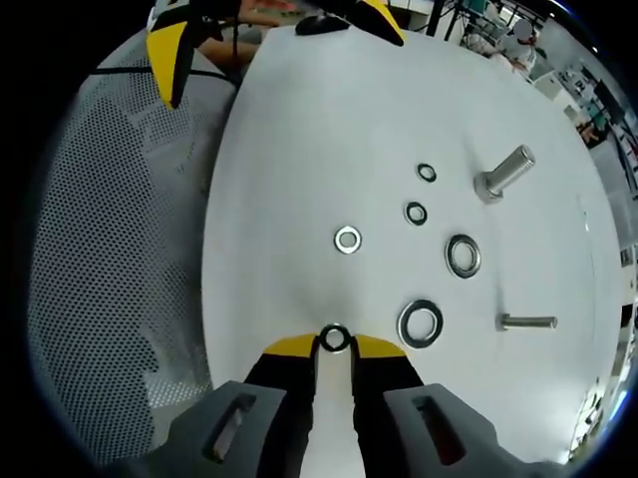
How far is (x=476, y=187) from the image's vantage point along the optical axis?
0.503 feet

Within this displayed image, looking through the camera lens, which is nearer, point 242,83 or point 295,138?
point 295,138

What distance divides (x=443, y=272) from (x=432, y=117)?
165 mm

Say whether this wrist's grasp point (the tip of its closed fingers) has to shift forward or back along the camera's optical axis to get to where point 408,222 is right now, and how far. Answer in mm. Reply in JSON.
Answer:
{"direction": "forward", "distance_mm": 21}

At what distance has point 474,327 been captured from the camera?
0.411ft

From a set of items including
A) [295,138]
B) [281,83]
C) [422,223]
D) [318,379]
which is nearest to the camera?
[318,379]

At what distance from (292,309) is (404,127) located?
0.185 m

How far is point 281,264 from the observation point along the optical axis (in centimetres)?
13.9

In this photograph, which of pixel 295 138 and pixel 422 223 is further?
pixel 295 138

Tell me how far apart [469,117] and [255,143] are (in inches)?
9.81

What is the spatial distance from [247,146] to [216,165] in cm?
3.3

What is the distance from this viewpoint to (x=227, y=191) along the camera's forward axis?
154 mm

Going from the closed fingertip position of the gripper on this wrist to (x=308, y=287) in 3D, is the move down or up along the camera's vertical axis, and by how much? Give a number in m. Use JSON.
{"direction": "up", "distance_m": 0.033}

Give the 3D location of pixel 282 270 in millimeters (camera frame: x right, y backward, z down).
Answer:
(-29, -138, 18)

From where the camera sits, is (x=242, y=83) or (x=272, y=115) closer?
(x=272, y=115)

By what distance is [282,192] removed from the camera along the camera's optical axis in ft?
0.501

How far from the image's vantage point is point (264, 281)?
137 mm

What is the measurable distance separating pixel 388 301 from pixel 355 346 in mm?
46

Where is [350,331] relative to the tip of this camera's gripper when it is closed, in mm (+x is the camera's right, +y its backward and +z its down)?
(11, -3, -5)

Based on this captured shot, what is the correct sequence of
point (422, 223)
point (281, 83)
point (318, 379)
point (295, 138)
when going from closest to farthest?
point (318, 379), point (422, 223), point (295, 138), point (281, 83)

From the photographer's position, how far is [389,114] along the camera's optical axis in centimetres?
17.6

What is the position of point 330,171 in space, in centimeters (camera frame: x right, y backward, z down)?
(0.3, -15.7, -5.6)

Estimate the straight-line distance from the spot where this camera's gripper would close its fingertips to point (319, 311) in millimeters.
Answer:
21

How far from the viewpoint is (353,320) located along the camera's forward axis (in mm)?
130

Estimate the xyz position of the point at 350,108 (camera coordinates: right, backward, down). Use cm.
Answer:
(2.3, -17.7, -13.4)

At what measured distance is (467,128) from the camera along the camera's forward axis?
0.175 meters

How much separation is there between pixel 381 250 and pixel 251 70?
0.957ft
